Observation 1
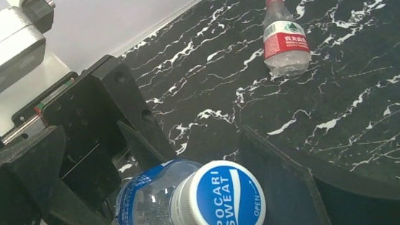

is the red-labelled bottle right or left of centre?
right
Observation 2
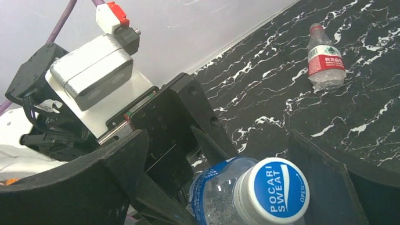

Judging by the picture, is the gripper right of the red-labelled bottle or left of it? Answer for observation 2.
left
